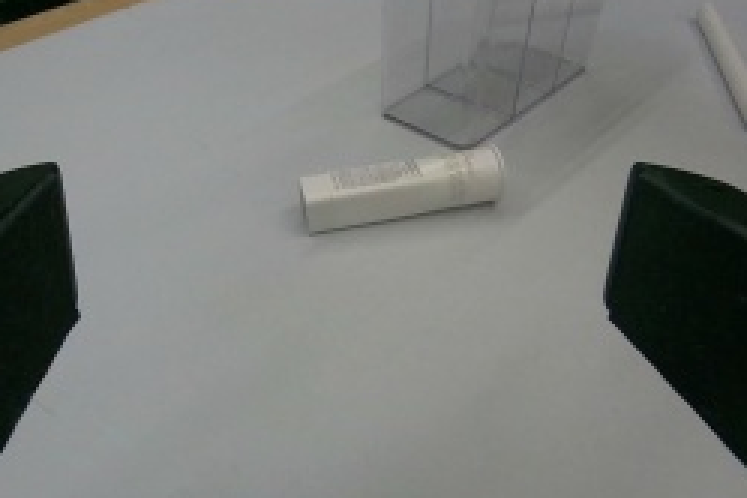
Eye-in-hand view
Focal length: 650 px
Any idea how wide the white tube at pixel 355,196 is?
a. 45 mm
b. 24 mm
b

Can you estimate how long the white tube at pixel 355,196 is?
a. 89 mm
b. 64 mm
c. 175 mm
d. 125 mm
a

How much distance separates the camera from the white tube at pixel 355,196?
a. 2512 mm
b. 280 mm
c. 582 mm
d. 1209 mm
b

